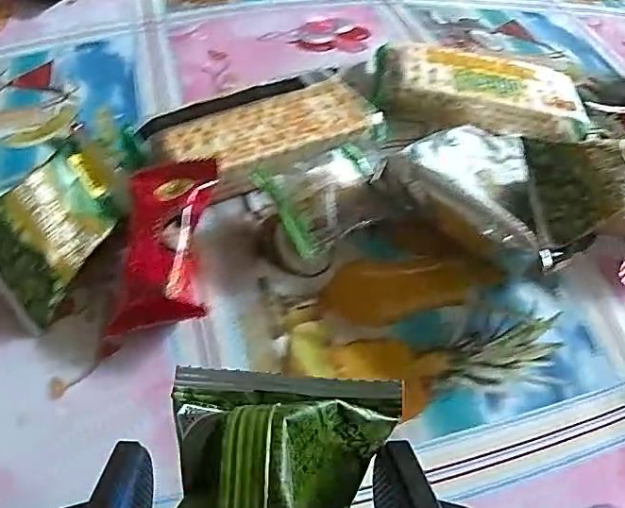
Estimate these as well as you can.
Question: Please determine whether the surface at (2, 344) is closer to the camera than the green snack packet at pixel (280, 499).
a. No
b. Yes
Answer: a

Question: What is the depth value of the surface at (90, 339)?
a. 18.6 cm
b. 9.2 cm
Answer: a

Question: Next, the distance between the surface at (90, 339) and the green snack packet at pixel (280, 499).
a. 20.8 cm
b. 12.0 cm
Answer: b

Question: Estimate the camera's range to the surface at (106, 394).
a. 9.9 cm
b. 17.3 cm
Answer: b

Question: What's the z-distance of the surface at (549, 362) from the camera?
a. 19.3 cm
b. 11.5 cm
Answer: a

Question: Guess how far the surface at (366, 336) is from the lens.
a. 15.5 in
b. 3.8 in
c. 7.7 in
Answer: c

